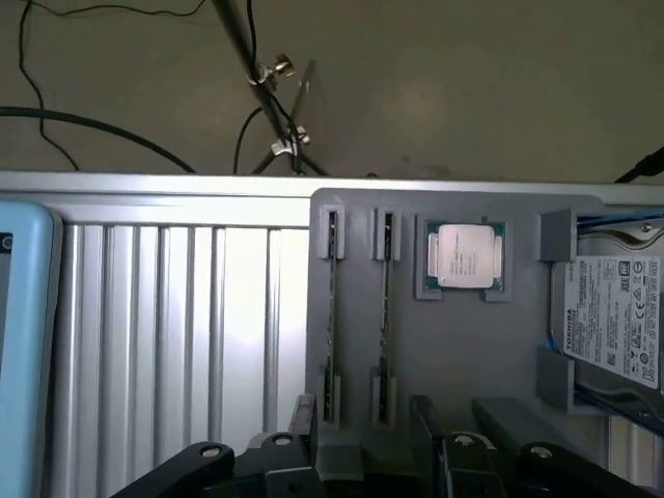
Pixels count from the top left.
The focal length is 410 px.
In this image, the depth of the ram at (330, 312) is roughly 27.6 cm.
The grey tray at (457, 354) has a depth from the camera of 28.2 cm.
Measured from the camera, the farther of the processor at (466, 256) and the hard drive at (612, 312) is the processor.
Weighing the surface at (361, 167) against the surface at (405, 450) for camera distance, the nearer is the surface at (405, 450).
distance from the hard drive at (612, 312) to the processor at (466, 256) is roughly 8.7 cm
